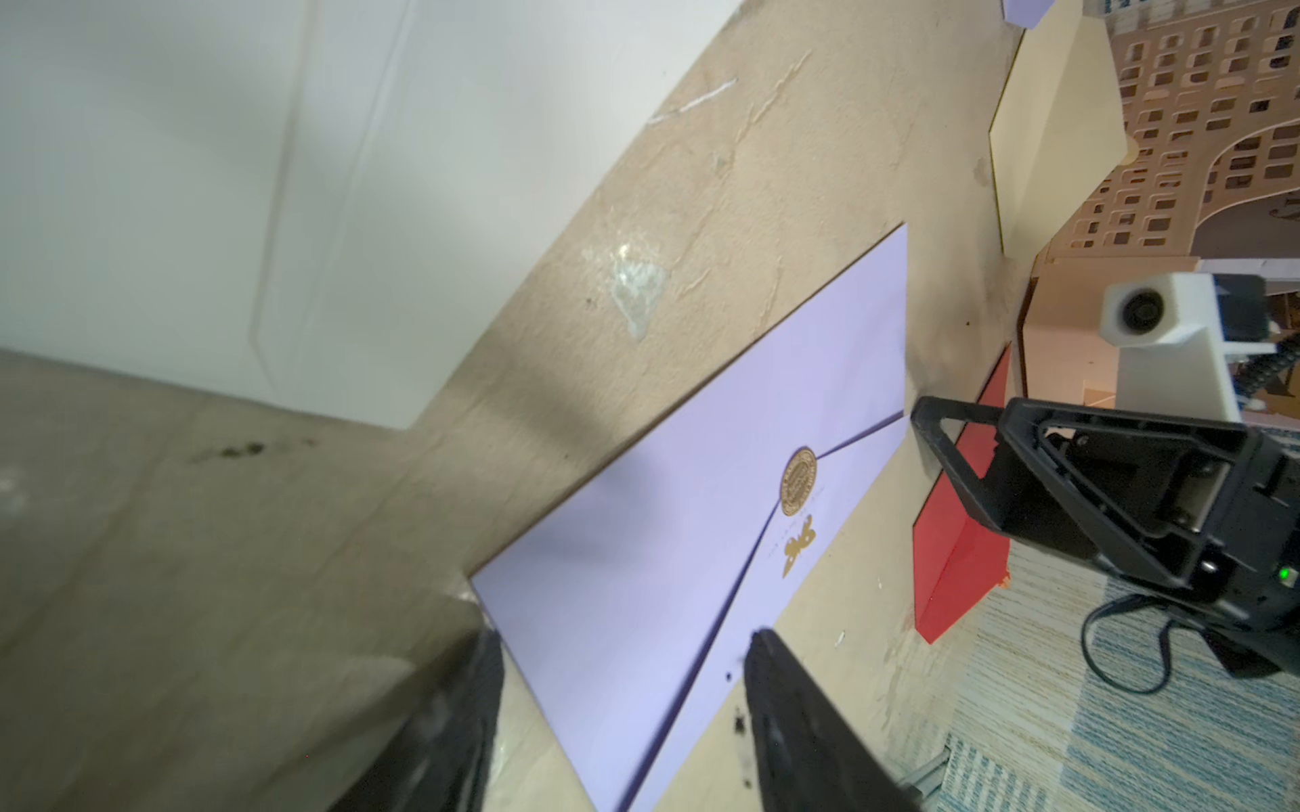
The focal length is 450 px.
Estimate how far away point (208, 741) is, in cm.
6.7
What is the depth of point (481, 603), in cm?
9.3
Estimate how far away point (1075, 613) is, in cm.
56.7
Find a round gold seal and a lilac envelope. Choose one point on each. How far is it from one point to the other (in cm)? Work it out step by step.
Round gold seal: at (801, 469), depth ≈ 17.3 cm
Lilac envelope: at (630, 596), depth ≈ 12.2 cm
Offset in the image plane ≈ 7.0 cm
Depth offset = 17.3 − 12.2 = 5.1 cm
Straight-line distance = √(offset in the image plane² + depth offset²) = √(7.0² + 5.1²) = 8.7 cm
